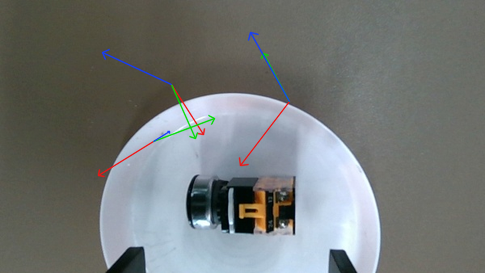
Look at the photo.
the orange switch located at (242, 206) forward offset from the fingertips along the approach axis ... 2.1 cm
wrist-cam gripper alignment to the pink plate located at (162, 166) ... 5.7 cm left, then 3.7 cm up
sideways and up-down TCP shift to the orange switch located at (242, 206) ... 0.1 cm right, then 2.1 cm up
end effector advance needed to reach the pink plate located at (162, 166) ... 5.9 cm
